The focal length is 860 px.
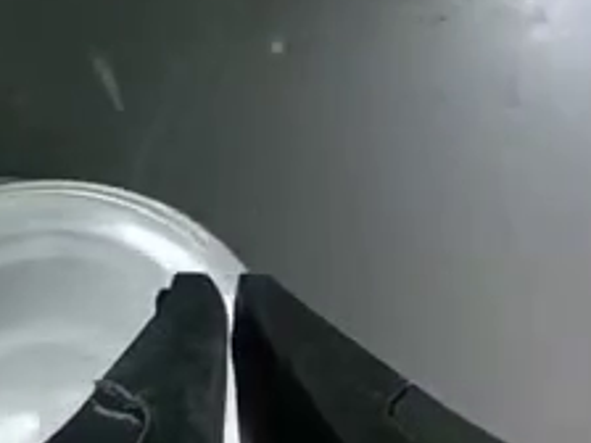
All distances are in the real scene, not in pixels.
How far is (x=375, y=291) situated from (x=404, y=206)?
21 mm

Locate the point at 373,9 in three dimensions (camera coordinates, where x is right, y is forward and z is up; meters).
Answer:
(0.017, 0.195, 0.048)

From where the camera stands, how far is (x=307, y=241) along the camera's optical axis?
7.48 inches

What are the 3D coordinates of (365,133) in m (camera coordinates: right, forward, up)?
(0.015, 0.197, 0.020)

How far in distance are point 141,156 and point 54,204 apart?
2.4 cm

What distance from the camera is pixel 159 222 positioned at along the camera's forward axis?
163 mm

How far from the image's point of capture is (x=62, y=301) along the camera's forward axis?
5.79 inches

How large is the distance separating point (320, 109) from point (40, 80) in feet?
0.208

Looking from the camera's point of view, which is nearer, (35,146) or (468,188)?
(35,146)

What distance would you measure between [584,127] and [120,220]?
137mm

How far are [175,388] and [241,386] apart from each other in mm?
22

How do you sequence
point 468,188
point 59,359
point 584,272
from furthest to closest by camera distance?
point 584,272 > point 468,188 > point 59,359

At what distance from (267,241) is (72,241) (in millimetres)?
49

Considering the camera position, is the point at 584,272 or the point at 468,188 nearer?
the point at 468,188

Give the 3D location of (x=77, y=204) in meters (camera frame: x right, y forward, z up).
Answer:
(-0.039, 0.150, 0.003)

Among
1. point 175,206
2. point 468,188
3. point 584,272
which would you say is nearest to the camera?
point 175,206

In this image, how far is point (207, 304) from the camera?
0.311 feet

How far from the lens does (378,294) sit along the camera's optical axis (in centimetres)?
20.2

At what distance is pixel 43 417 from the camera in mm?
146

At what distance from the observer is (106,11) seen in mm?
159

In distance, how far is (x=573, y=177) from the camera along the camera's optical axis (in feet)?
0.775

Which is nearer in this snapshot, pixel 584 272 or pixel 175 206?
pixel 175 206

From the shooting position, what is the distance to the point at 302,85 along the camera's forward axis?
18.6 cm
